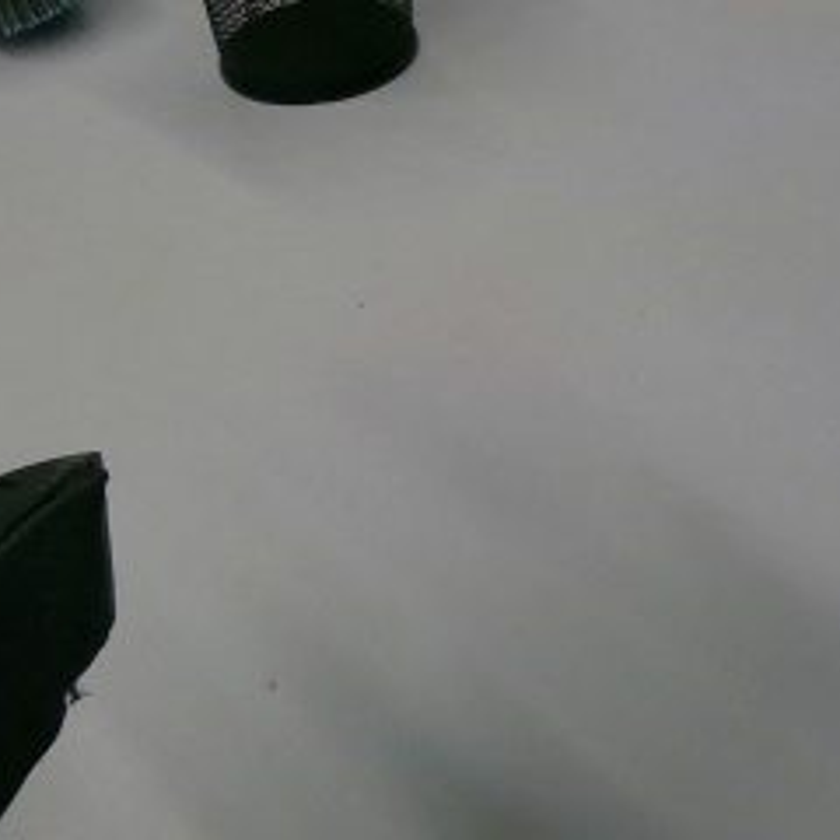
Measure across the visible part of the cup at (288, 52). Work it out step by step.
Physical size ≈ 7.8 cm
Edges: (218, 52), (414, 52)
Size in pixels = 414 - 218 = 196 px
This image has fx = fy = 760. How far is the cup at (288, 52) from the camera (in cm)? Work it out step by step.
Distance from the camera = focal length × physical size / size in pixels = 760 × 7.8 / 196 = 30.2 cm
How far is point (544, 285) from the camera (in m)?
0.22
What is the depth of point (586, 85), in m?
0.28
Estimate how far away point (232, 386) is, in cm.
20.5
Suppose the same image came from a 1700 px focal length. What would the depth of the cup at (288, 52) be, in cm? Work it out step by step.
Distance from the camera = focal length × physical size / size in pixels = 1700 × 7.8 / 196 = 67.7 cm
